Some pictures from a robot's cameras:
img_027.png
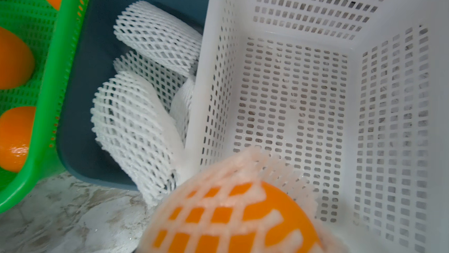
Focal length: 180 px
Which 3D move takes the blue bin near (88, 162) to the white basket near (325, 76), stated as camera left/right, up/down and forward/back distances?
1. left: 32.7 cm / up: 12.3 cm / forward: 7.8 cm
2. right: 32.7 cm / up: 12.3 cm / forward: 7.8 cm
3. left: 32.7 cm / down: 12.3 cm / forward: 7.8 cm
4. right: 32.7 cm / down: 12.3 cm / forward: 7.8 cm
2
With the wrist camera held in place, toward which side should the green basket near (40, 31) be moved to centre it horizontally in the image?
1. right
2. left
1
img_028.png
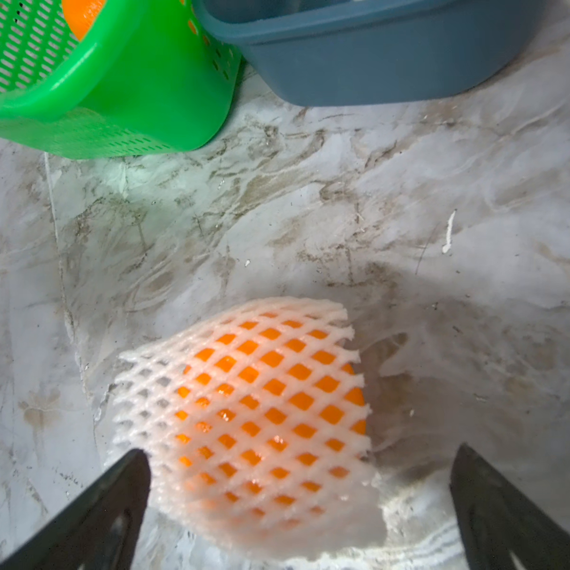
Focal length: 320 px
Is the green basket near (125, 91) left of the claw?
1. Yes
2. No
1
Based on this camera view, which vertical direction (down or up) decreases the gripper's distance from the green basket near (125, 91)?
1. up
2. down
1
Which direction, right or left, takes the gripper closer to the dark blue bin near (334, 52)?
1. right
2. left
1
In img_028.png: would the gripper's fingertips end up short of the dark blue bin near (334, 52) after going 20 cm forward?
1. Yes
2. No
2
